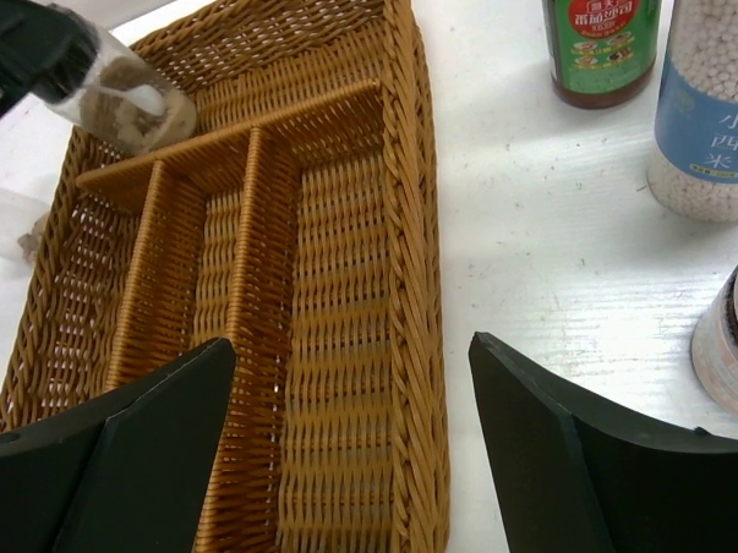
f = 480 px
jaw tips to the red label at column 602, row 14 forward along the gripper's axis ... 146 mm
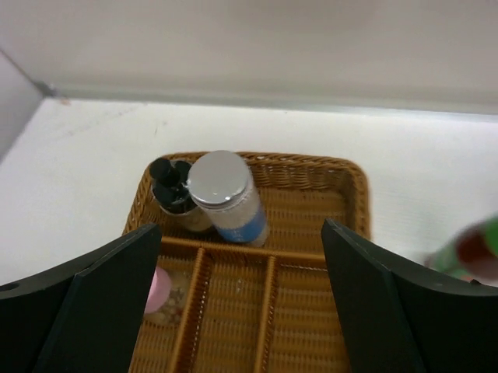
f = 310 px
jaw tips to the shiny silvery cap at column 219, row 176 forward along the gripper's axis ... 108 mm
